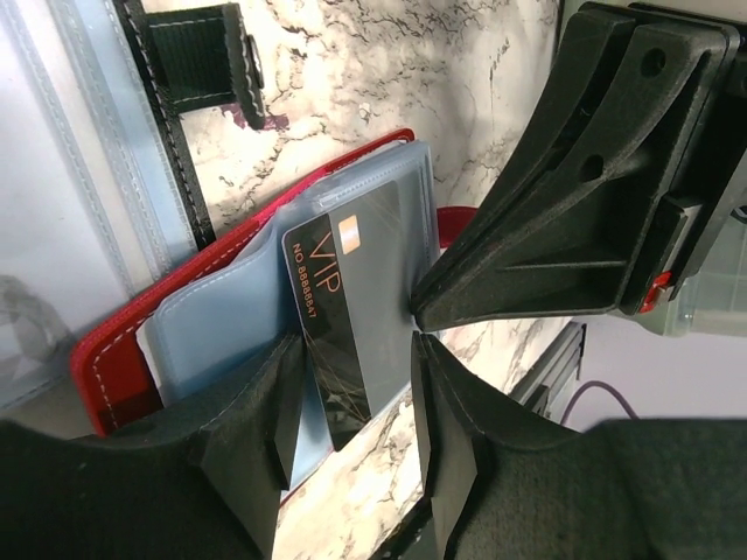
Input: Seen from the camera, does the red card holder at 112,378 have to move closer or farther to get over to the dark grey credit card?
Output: Farther
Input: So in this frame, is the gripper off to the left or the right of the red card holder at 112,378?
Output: Right
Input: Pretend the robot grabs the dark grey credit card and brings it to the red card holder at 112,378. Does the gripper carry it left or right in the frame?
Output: Left
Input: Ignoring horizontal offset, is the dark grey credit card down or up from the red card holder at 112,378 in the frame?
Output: Up
